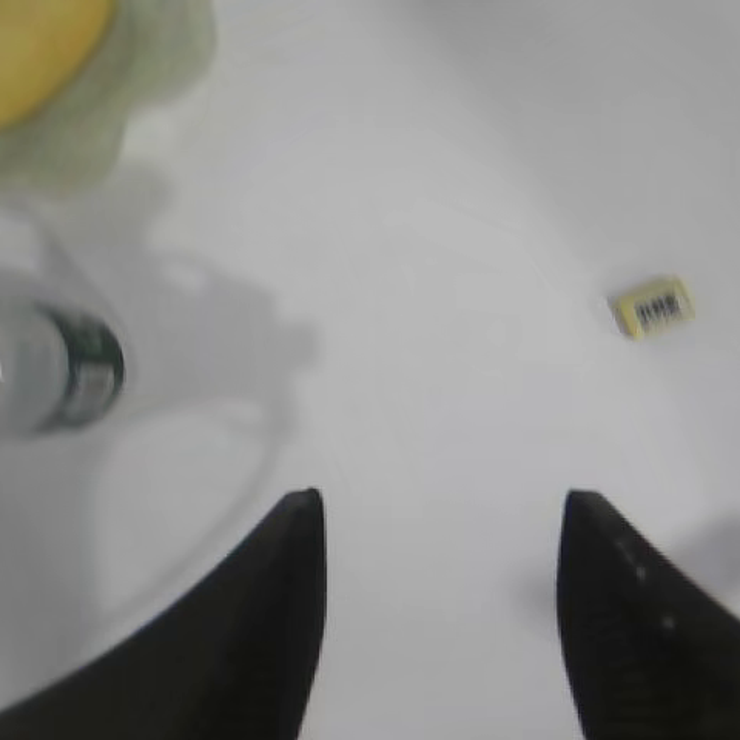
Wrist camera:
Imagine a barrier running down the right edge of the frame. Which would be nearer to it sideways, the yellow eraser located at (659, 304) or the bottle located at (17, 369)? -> the yellow eraser
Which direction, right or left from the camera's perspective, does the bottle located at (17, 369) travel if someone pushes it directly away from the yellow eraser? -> left
